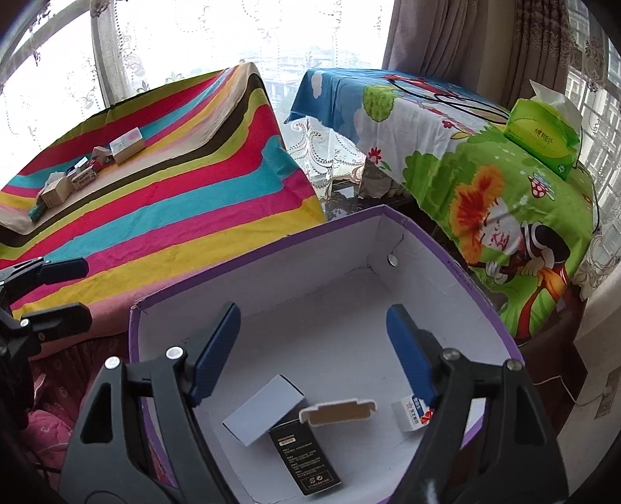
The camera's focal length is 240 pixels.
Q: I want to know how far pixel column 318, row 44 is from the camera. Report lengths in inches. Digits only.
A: 21.2
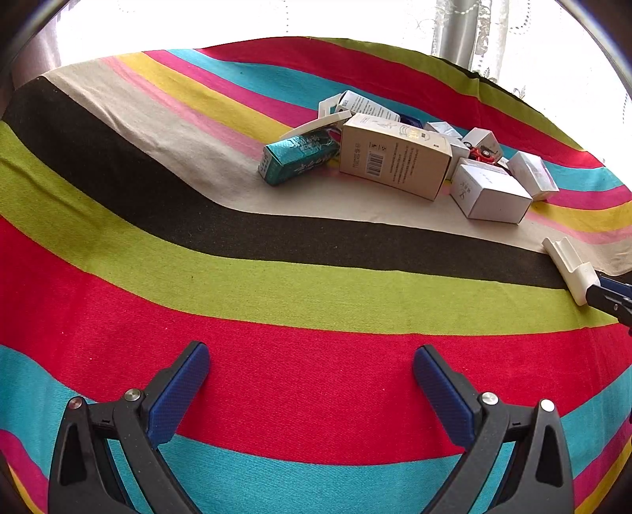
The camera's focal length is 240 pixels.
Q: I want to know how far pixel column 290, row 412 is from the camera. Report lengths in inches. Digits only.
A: 3.7
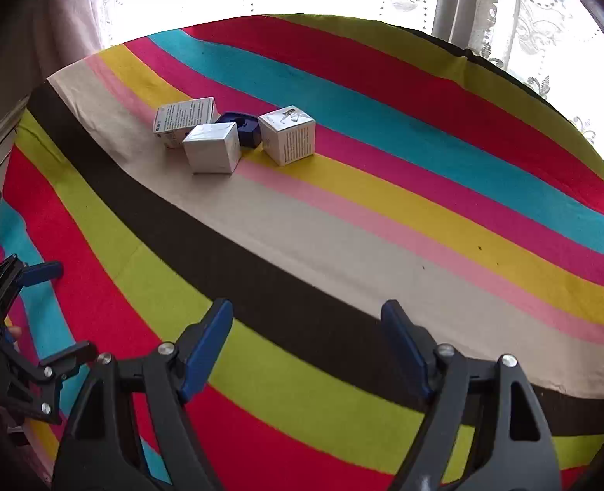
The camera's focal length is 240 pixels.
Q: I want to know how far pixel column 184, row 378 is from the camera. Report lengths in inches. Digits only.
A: 2.5
